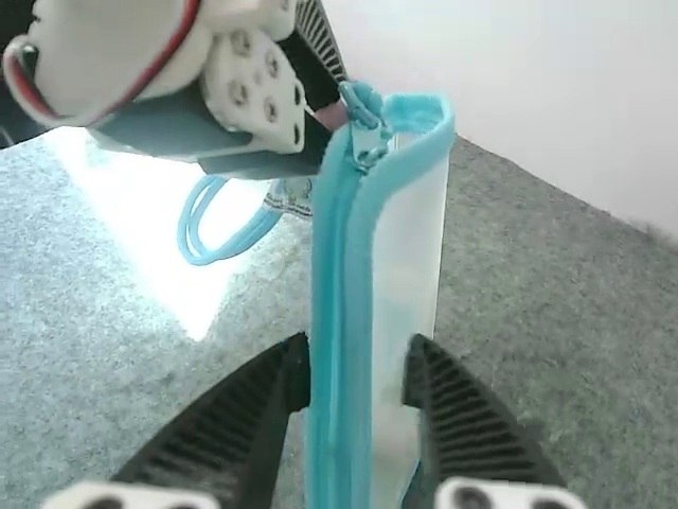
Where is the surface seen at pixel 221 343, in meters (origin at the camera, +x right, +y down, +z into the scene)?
(-0.090, 0.062, 0.342)

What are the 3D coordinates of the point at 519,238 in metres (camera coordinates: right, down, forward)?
(0.145, -0.015, 0.407)

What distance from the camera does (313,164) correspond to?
14.8cm

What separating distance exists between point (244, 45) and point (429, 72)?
1.505 feet

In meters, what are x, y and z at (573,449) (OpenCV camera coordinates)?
(0.137, 0.117, 0.292)

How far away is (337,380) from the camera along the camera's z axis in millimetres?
125

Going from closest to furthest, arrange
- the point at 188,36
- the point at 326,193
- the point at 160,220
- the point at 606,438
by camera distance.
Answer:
the point at 188,36, the point at 326,193, the point at 606,438, the point at 160,220

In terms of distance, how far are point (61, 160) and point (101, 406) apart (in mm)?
272

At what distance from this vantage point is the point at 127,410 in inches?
12.36

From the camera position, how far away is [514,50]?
0.43 m

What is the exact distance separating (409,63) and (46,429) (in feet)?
1.54

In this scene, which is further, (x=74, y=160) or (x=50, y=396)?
(x=74, y=160)

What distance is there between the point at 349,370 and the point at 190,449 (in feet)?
0.16

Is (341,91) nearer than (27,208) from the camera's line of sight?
Yes

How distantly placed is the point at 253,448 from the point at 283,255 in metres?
0.31

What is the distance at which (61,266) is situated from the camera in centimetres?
38.8

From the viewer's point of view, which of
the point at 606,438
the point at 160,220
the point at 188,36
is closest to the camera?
the point at 188,36

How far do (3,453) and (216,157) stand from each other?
0.29m

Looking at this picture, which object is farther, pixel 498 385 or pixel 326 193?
pixel 498 385

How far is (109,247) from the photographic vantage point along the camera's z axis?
1.311ft

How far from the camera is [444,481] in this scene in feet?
0.26

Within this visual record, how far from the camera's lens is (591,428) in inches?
11.78

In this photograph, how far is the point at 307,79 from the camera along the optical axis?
150mm
